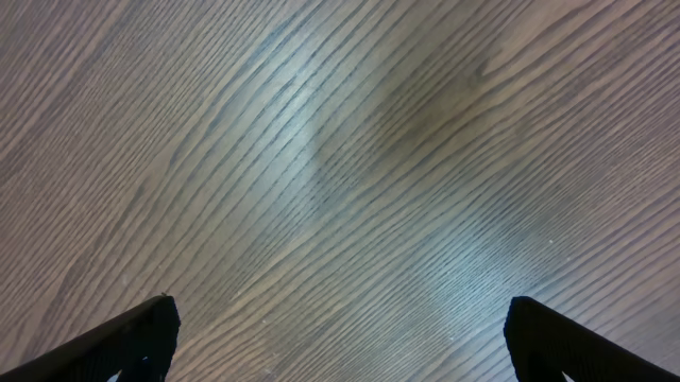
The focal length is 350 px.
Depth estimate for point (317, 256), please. Roughly 284 mm from the viewpoint.
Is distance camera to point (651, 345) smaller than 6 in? no
